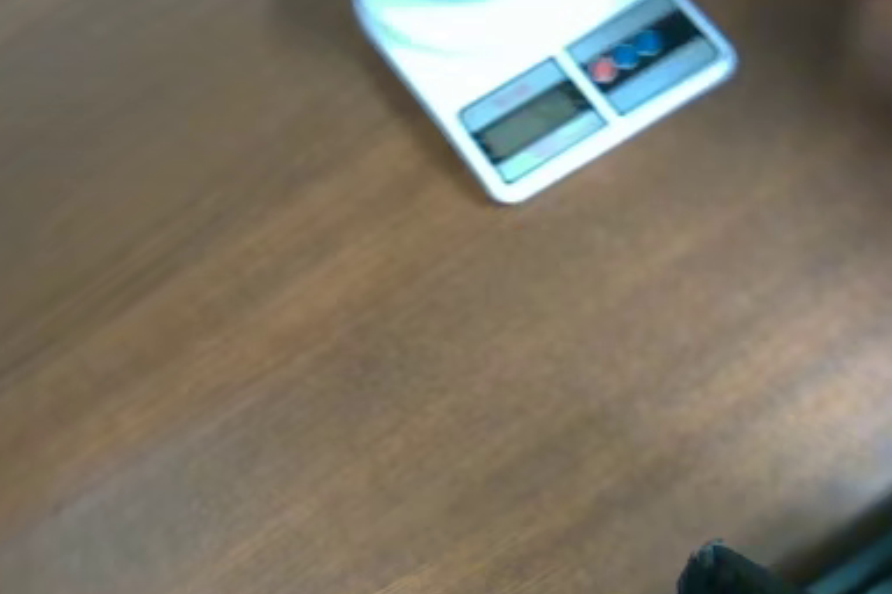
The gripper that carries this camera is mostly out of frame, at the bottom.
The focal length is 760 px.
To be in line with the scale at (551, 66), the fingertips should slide 121 millimetres to the right.
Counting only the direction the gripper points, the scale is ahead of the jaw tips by 377 millimetres.
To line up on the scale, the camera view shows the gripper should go up.
